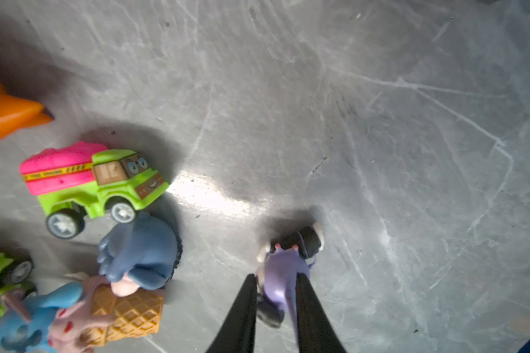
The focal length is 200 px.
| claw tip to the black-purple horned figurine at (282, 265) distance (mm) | 17 |
